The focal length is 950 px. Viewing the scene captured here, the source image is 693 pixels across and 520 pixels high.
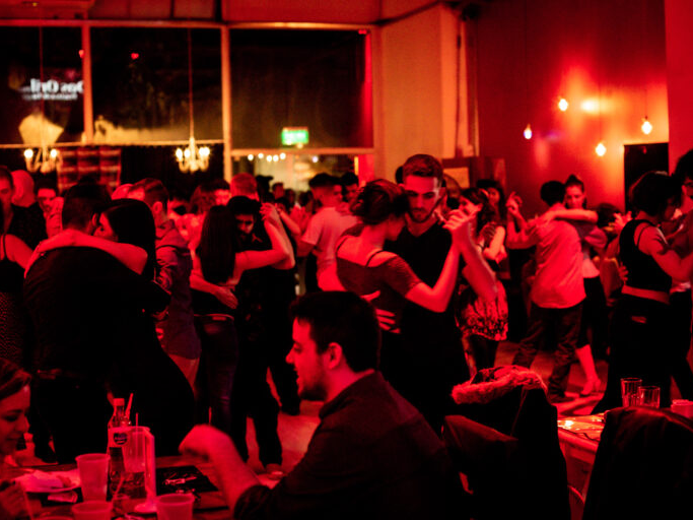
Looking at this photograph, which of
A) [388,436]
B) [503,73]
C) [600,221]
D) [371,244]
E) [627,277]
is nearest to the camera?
[388,436]

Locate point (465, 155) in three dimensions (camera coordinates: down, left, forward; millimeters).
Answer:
(-1334, -1522, 12159)

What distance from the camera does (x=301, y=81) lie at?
43.2ft

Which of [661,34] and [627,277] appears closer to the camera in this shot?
[627,277]

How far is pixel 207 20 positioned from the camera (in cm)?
1266

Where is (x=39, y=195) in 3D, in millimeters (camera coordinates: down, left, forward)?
(-579, 2763, 8497)

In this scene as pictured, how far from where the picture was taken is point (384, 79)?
13371 millimetres

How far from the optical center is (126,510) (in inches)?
98.4

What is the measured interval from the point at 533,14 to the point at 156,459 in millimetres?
9071

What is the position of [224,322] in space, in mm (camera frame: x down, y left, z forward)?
(347, 677, 5261)

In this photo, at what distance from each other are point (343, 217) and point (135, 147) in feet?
19.8

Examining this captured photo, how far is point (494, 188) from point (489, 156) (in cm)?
361

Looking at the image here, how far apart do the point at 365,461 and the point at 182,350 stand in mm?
3147

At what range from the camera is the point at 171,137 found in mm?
12664

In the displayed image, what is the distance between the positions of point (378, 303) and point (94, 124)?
947cm

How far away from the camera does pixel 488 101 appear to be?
39.2 ft

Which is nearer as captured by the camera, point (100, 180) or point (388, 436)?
point (388, 436)

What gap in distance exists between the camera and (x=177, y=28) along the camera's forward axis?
12594 mm

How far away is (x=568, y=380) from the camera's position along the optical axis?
790 cm

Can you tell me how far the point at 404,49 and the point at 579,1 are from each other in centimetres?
315

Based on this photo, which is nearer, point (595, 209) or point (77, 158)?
point (595, 209)

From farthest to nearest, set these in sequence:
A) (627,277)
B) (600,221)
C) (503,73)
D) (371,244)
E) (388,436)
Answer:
(503,73) > (600,221) > (627,277) > (371,244) > (388,436)

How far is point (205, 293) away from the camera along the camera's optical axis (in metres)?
5.26
